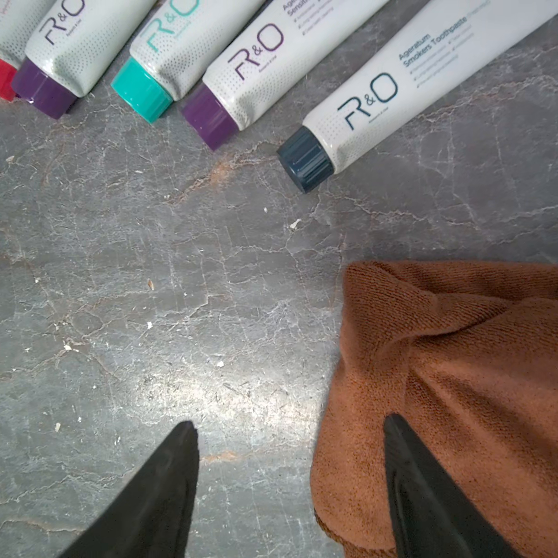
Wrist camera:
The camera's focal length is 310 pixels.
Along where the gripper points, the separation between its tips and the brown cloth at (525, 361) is five centimetres.
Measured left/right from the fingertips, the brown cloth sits eleven centimetres to the right.
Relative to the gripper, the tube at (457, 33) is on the right.
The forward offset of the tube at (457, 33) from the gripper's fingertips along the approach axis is twelve centimetres.
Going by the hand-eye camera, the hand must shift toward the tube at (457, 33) up.
